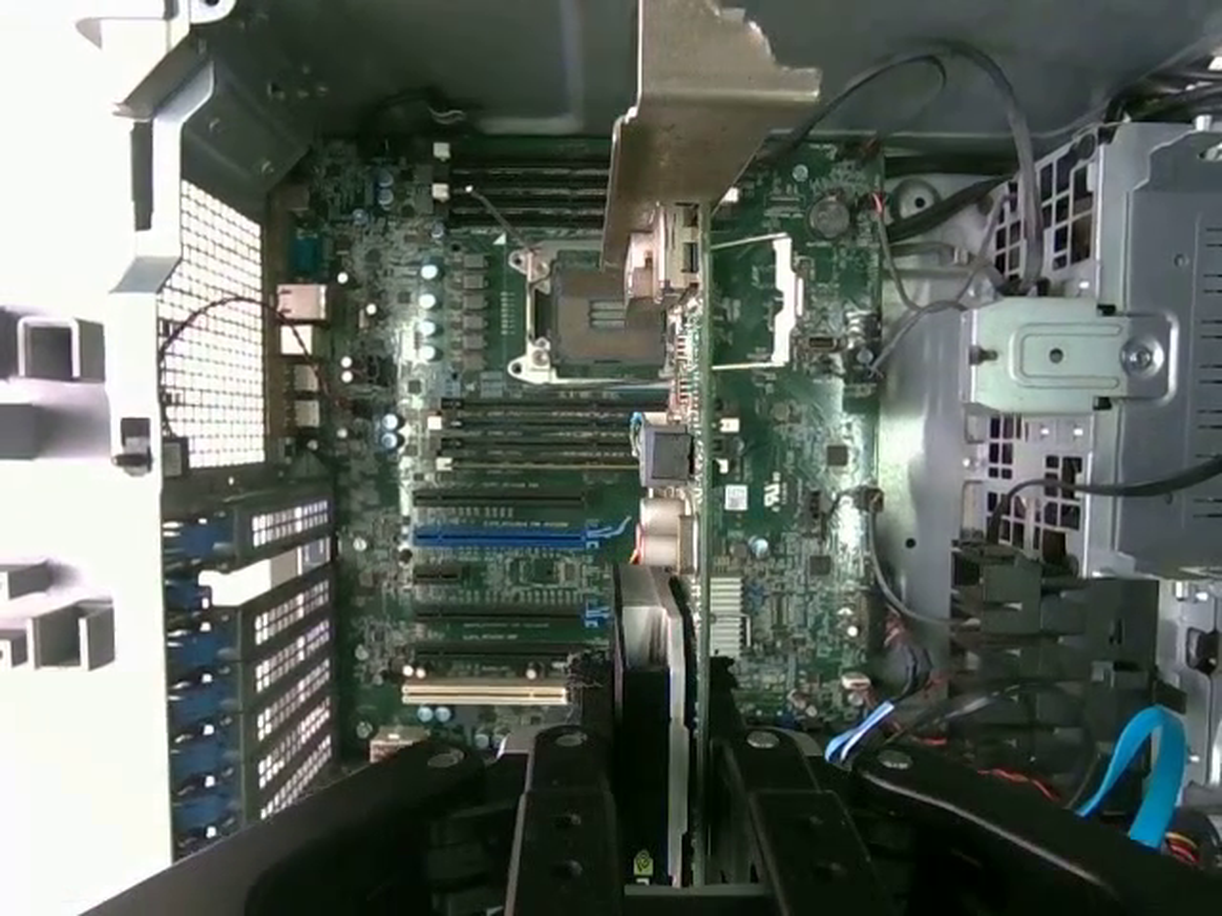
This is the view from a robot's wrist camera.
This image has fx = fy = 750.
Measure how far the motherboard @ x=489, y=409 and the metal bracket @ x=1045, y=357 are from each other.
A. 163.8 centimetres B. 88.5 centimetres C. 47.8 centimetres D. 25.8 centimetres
D
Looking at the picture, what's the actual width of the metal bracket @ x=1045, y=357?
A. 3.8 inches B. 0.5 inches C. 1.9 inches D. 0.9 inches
C
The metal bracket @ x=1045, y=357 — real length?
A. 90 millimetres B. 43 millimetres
A
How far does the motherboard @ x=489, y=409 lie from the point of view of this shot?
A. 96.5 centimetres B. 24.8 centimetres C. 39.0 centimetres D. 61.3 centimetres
C
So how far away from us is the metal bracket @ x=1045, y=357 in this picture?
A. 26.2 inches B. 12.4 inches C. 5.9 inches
B
